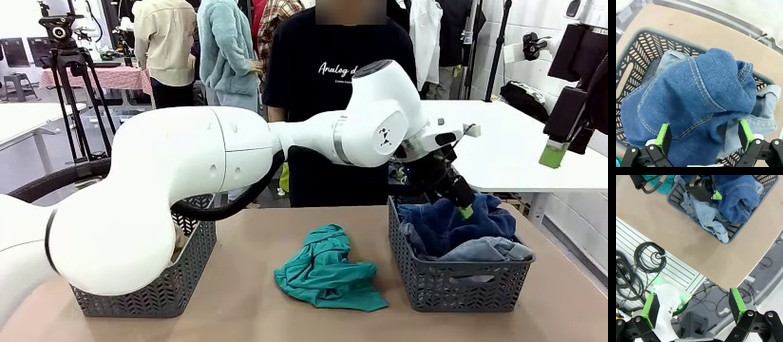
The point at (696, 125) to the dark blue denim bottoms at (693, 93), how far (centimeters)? 8.0cm
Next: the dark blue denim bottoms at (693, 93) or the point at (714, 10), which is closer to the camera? The dark blue denim bottoms at (693, 93)
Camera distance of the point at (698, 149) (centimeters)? 18.4cm
